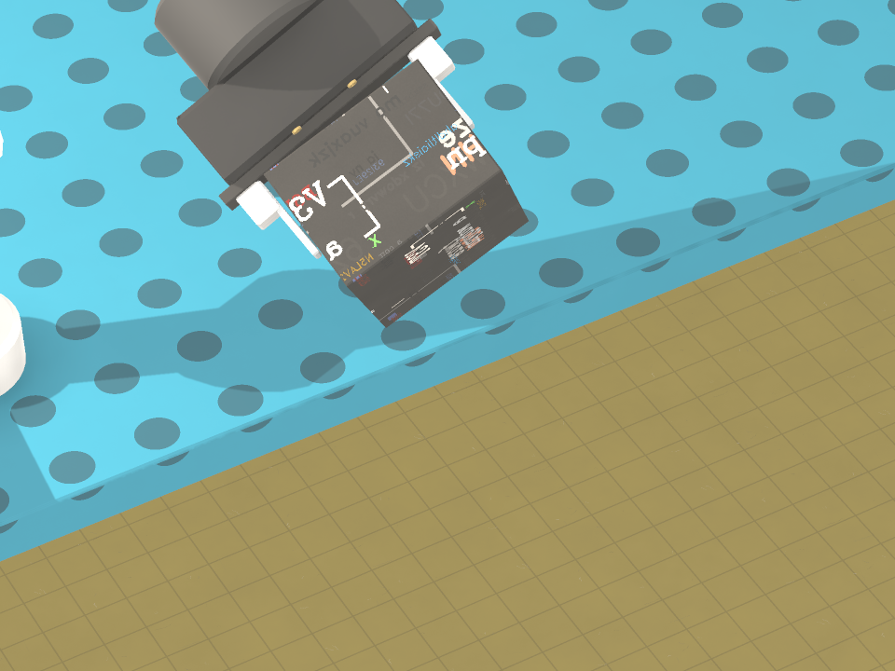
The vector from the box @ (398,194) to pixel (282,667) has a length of 4 feet.
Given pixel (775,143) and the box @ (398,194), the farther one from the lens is pixel (775,143).
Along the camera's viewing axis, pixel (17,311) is 7 feet out.
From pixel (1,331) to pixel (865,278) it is 4 feet.
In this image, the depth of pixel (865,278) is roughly 11 feet.
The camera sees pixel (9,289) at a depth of 7 feet.
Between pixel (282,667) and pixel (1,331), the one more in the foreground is pixel (1,331).
